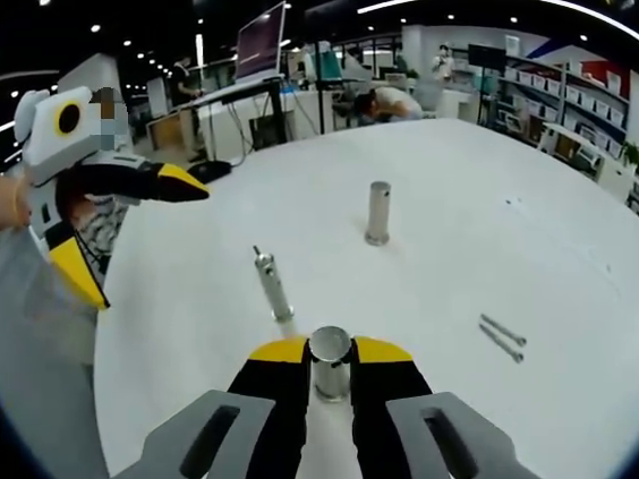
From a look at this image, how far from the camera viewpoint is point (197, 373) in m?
0.15

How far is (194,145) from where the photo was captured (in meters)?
3.04

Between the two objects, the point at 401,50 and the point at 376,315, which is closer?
the point at 376,315

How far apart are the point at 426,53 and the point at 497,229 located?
554.8 cm

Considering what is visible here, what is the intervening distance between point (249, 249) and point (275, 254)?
33 millimetres

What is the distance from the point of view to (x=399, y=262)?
0.23 meters

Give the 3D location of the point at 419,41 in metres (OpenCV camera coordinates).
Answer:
(2.152, -4.279, 3.527)

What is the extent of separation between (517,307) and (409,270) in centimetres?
11.7

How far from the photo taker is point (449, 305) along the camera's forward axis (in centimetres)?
17.9

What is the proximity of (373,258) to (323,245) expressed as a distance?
0.181 ft

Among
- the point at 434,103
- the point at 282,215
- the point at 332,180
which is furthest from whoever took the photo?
the point at 434,103

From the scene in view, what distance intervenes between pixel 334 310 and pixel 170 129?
4907 millimetres

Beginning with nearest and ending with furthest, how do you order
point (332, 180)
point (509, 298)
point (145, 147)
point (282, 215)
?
point (509, 298)
point (282, 215)
point (332, 180)
point (145, 147)

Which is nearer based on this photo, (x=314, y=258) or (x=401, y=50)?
(x=314, y=258)

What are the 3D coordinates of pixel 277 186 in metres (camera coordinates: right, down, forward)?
(-0.069, -0.086, 0.378)

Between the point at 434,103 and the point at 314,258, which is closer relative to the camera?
the point at 314,258

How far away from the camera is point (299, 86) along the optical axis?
7.402 feet

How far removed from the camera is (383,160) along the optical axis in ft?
1.43

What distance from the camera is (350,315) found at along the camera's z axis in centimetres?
18.5

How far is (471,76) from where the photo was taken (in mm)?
2691

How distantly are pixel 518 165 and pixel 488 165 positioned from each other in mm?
121

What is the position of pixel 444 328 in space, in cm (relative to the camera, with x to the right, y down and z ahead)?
(9.8, 7.2, 16.3)

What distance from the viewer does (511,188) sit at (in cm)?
33.0
